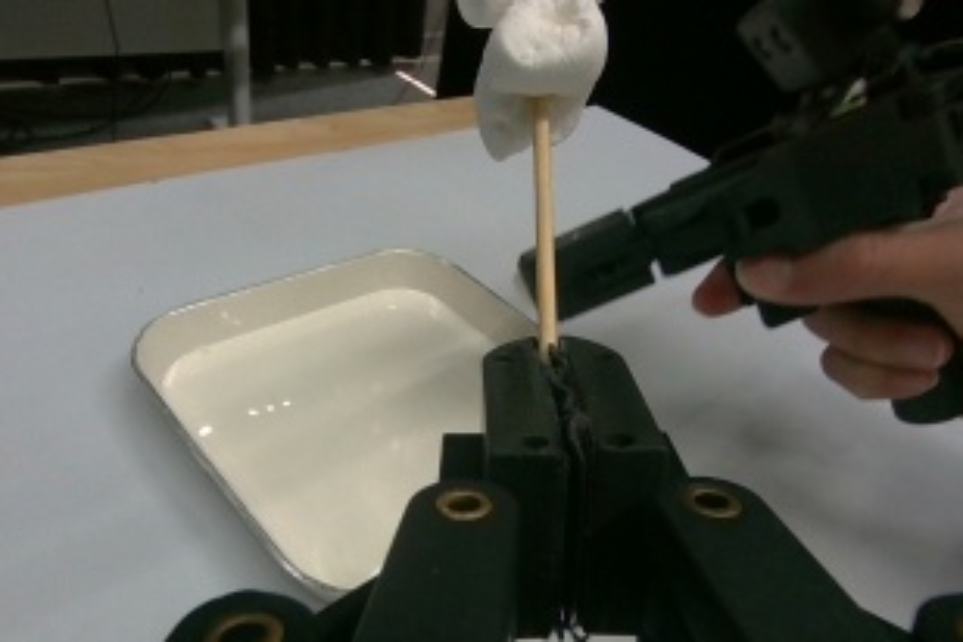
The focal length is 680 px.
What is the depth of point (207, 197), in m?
0.368
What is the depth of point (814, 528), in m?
0.263
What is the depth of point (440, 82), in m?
1.418
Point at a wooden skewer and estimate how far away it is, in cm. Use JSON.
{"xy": [543, 132], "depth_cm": 15.0}
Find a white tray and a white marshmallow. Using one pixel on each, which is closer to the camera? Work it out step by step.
White tray: pixel (310, 372), depth: about 27.5 cm
White marshmallow: pixel (543, 54), depth: about 13.5 cm
Compare the depths: 13.5 < 27.5
Answer: white marshmallow
